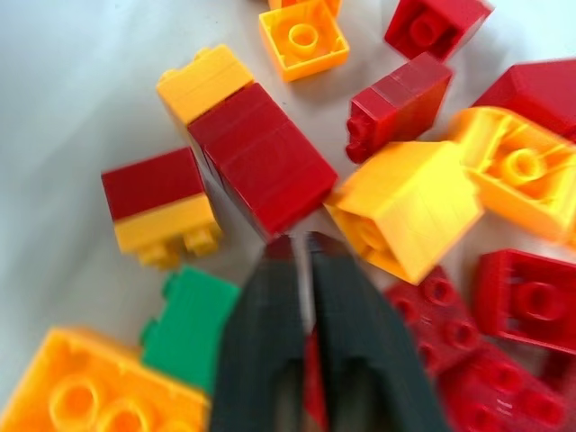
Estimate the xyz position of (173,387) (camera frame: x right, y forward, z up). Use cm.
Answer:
(-2.8, 8.8, -4.3)

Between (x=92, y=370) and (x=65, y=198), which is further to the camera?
(x=65, y=198)

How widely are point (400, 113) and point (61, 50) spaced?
13.8 cm

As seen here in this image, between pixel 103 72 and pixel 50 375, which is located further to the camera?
pixel 103 72

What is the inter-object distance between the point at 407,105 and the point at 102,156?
0.111 m

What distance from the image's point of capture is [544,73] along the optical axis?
118mm

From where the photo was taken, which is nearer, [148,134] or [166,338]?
[166,338]

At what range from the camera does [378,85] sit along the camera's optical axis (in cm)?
11.8

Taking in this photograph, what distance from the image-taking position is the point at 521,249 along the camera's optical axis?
123 millimetres

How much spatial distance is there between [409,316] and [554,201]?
0.057 metres

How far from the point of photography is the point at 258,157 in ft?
0.364

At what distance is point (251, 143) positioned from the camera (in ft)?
0.368

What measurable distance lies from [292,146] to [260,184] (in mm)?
16

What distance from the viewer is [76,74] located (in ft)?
0.470

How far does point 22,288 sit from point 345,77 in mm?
141

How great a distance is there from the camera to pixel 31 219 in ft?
0.409

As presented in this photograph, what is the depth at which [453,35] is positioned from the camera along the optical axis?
0.136 meters

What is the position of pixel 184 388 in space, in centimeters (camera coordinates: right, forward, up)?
(-2.5, 8.8, -4.3)

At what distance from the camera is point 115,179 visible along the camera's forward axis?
0.365ft

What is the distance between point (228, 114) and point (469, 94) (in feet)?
0.337

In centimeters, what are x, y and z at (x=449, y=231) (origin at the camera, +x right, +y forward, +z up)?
(4.8, 10.3, -0.5)
